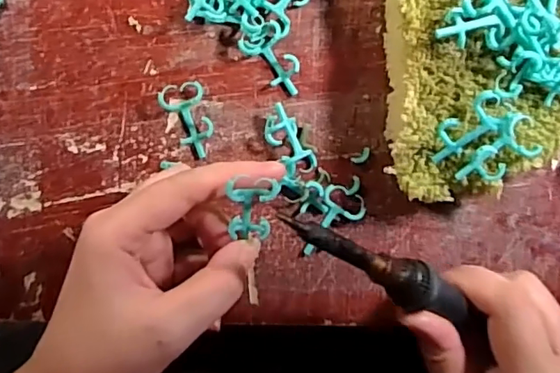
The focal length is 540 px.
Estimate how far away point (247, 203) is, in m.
0.248
